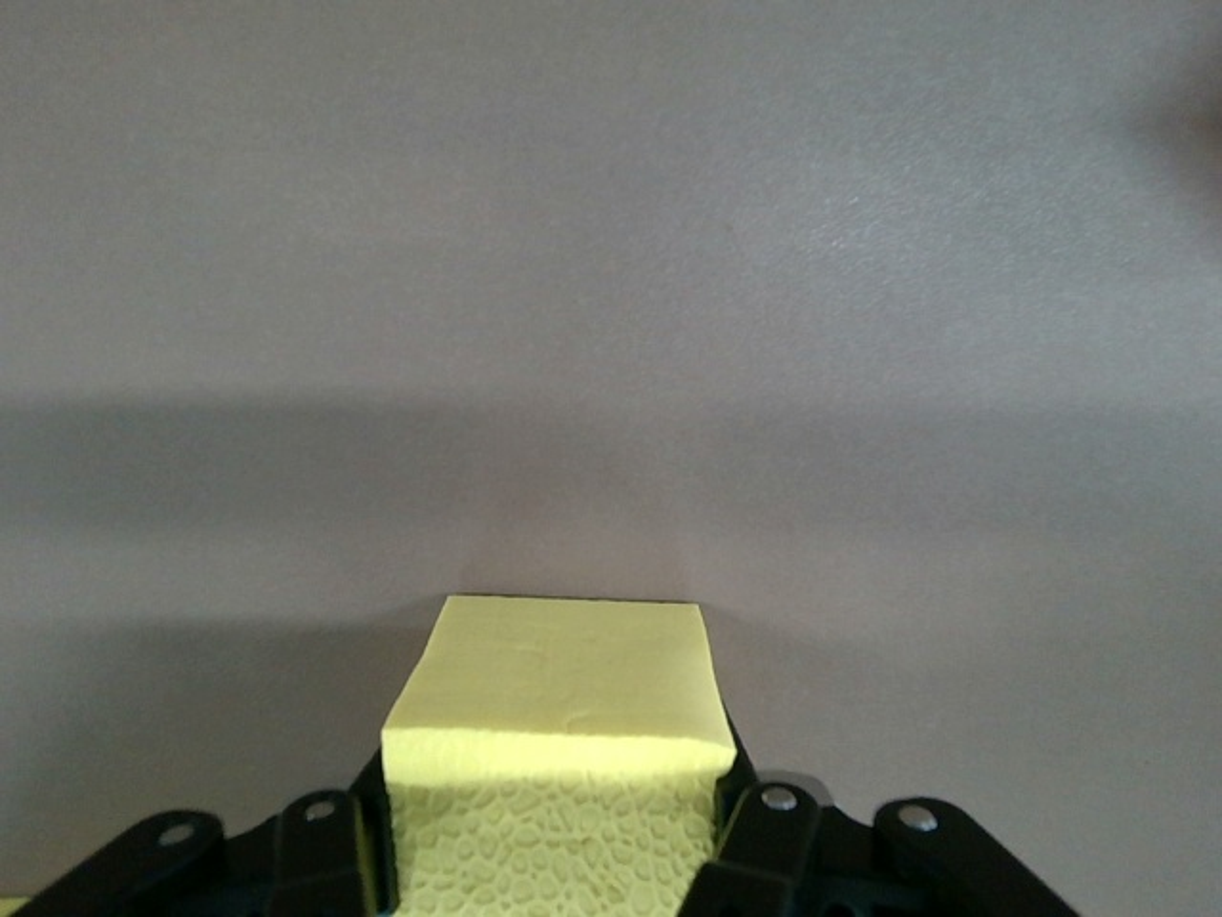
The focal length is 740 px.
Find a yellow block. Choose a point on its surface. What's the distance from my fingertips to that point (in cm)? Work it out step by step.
Where the fingertips would meet: at (566, 731), depth ≈ 16.4 cm
Yellow block: at (558, 744), depth ≈ 12.0 cm
Forward = object depth - fingertip depth = 12.0 - 16.4 = -4.4 cm
Right of the fingertips ≈ 0.2 cm
Down from the fingertips ≈ -1.4 cm
Total distance = √(forward² + right² + down²) = √((-4.4)² + 0.2² + (-1.4)²) = 4.6 cm
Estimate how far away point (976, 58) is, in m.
0.17
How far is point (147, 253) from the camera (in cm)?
16.7
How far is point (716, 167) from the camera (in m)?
0.17
